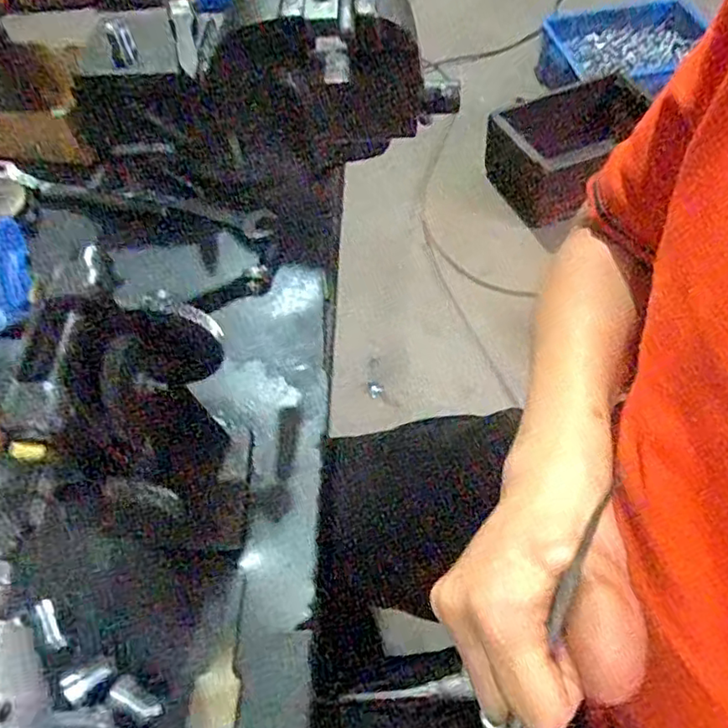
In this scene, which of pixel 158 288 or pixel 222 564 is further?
pixel 158 288

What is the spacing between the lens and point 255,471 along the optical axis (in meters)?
0.407

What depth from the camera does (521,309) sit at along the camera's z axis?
126.0 cm

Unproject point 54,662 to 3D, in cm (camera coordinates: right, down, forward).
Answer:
(-16.5, 15.9, 33.5)

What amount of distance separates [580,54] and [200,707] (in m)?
1.730

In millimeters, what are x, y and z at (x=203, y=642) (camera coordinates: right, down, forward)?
(-89, 154, 344)

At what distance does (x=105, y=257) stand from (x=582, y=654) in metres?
0.463

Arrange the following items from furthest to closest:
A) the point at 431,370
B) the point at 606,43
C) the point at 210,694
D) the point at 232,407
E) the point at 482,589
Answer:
the point at 606,43 > the point at 431,370 > the point at 232,407 > the point at 210,694 > the point at 482,589

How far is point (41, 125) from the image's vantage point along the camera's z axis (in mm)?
569

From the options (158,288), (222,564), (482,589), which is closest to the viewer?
(482,589)

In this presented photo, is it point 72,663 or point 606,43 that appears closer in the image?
point 72,663

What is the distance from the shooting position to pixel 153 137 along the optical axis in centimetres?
55.9

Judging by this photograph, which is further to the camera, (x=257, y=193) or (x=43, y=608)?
(x=257, y=193)

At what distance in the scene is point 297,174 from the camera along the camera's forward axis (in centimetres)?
57.0

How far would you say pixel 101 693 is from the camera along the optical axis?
1.072ft

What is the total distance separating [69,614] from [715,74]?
42.3 cm

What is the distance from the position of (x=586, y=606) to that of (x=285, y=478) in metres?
0.229

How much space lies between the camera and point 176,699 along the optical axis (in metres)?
0.328

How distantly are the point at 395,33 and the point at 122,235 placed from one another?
0.291 m

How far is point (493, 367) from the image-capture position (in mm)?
1203

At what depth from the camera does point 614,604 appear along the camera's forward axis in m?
0.219

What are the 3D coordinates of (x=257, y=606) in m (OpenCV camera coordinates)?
(-0.061, 0.140, 0.358)

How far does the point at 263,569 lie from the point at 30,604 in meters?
0.127
